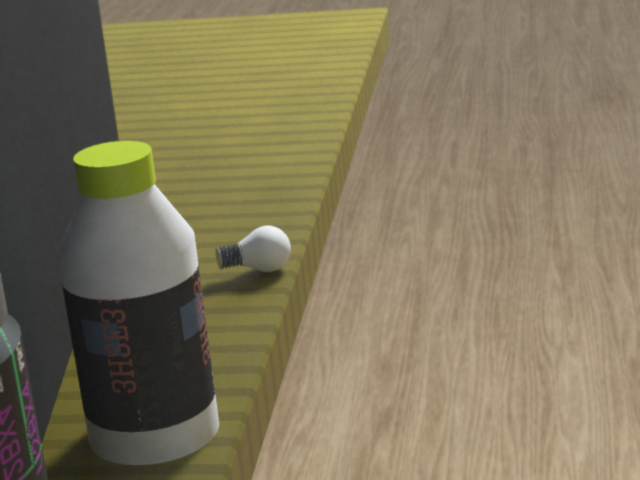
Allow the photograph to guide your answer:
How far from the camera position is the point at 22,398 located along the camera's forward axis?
1.345 feet

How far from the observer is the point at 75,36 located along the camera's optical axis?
77.8cm

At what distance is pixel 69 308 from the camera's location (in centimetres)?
58.0

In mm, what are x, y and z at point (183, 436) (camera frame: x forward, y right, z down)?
(592, -55, 79)

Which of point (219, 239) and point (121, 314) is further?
point (219, 239)

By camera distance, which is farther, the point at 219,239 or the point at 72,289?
the point at 219,239

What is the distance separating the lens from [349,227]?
2.92m

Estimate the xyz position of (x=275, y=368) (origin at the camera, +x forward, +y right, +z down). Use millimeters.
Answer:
(691, -21, 60)

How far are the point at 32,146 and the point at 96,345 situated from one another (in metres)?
0.12

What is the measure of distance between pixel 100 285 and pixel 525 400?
1707 mm

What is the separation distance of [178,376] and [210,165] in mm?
361

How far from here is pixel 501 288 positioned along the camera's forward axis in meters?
2.59

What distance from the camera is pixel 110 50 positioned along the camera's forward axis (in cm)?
122.8

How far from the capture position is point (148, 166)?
0.57 m

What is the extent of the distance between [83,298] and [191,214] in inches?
11.21

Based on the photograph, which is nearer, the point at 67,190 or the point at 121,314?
the point at 121,314

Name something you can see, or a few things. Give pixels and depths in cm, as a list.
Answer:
- bulb (257,251): 74.9 cm

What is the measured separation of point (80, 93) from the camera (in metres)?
0.78
